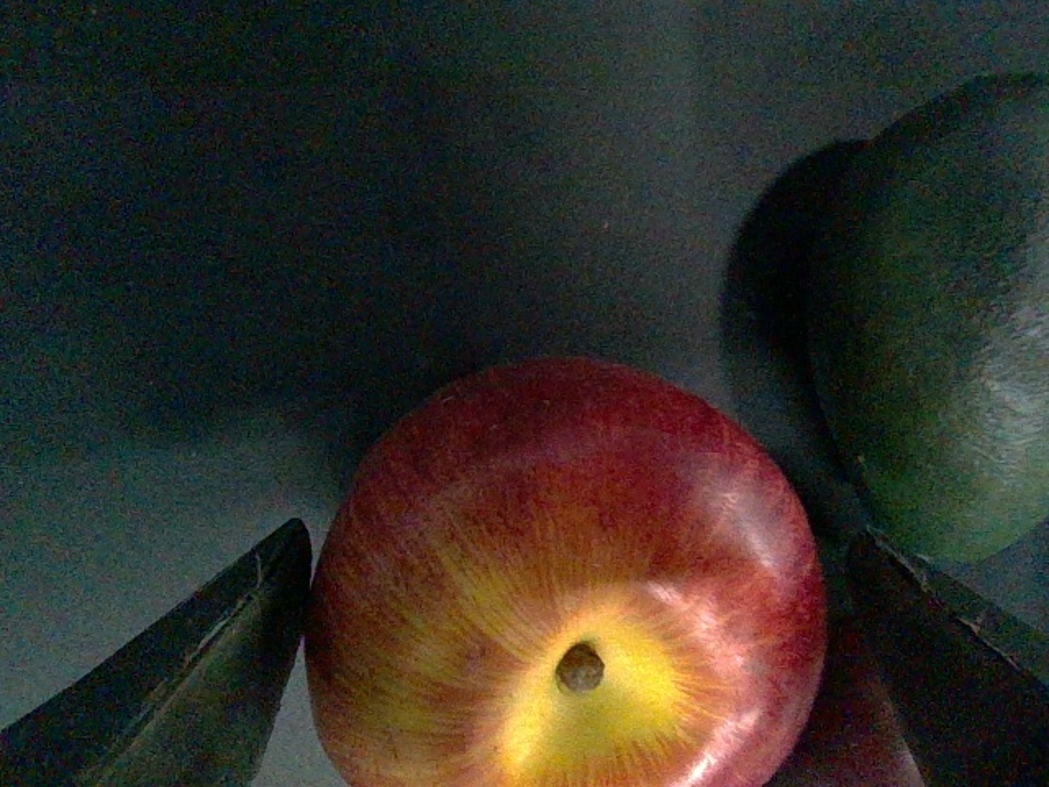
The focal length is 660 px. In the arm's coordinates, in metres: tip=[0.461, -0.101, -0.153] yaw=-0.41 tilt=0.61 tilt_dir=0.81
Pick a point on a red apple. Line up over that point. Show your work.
Red apple: at (567, 574)
Spot straight below the gripper: (576, 548)
Error right in the picture ~ -0.010 m
Error up in the picture ~ 0.002 m
Picture right, in the arm's axes = (cos(yaw), sin(yaw)) = (cos(-0.41), sin(-0.41)) = (0.917, -0.399)
Picture up, in the arm's axes = (-sin(yaw), cos(yaw)) = (0.399, 0.917)
Move = error right * picture right + error up * picture up = -0.010 * (0.917, -0.399) + 0.002 * (0.399, 0.917) = (-0.008, 0.006) m
New position = tip + move = (0.461, -0.101) + (-0.008, 0.006) = (0.453, -0.095) m
Distance to move = sqrt((-0.008)**2 + 0.006**2) = 0.010 m
Lined up before the move (within 0.02 m)? 0.010 < 0.02, so yes
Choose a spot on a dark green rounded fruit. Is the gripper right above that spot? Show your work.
Dark green rounded fruit: at (943, 330)
Spot straight below the gripper: (576, 548)
Error right in the picture ~ 0.062 m
Error up in the picture ~ 0.036 m
Picture right, in the arm's axes = (cos(yaw), sin(yaw)) = (cos(-0.41), sin(-0.41)) = (0.917, -0.399)
Picture up, in the arm's axes = (-sin(yaw), cos(yaw)) = (0.399, 0.917)
Move = error right * picture right + error up * picture up = 0.062 * (0.917, -0.399) + 0.036 * (0.399, 0.917) = (0.071, 0.008) m
New position = tip + move = (0.461, -0.101) + (0.071, 0.008) = (0.532, -0.093) m
Distance to move = sqrt(0.071**2 + 0.008**2) = 0.071 m
Lined up (within 0.02 m)? 0.071 >= 0.02, so no
